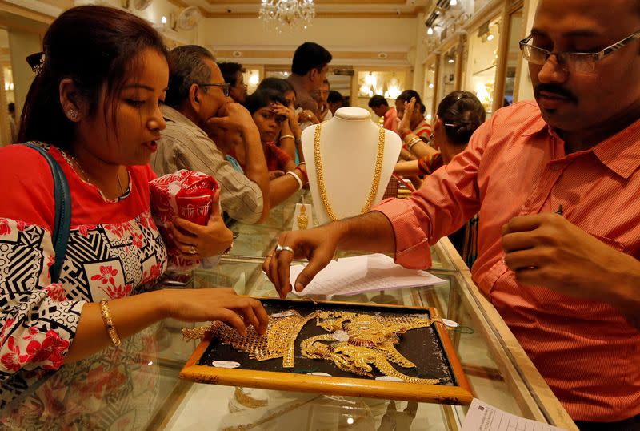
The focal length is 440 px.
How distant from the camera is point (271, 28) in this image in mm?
10742

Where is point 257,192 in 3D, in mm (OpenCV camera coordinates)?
(-262, -95, 1843)

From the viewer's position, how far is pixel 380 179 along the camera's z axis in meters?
1.95

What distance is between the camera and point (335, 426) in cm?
83

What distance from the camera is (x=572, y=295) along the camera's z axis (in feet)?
2.74

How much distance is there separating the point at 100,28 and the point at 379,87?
10.5 m

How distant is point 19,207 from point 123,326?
0.88 feet

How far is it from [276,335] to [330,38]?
1070 centimetres

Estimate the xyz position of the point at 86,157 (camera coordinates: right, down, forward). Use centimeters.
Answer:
(-52, -13, 99)

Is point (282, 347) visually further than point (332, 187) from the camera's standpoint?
No

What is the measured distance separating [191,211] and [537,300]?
2.89 ft

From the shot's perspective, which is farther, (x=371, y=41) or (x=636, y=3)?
(x=371, y=41)

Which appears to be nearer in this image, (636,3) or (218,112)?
(636,3)

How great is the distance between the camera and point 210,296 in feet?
2.79

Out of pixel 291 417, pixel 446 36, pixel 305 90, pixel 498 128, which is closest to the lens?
pixel 291 417

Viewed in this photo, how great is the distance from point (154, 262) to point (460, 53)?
21.1ft

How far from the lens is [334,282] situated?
1.30 metres

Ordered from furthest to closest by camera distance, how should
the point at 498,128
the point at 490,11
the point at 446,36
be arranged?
1. the point at 446,36
2. the point at 490,11
3. the point at 498,128

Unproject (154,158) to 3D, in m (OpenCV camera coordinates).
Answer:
(-0.59, -0.21, 1.59)

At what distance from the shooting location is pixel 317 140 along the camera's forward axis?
2002 mm

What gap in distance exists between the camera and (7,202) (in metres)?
0.76

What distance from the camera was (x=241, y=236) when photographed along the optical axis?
1768 millimetres

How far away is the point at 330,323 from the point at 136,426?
16.8 inches
